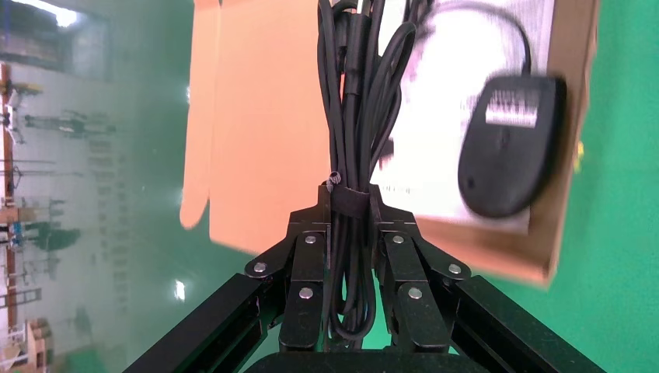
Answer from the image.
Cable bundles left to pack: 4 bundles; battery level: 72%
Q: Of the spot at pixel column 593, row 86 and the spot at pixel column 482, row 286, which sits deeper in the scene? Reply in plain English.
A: The spot at pixel column 593, row 86 is further.
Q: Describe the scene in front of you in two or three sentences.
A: A black gripper is holding a bundle of black cables over an open cardboard box. Inside the box, a black computer mouse with a white label lies beside some pale printed material. The surface around the box is green, and a blurry cluttered area is visible off to the left.
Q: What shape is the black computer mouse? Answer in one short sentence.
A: It is a rounded, elongated oval with a flat underside.
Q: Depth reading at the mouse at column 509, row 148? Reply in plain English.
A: Approximately 23.7 centimetres.
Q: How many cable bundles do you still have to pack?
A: 4 bundles
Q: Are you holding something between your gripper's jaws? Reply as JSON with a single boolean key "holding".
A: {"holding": true}
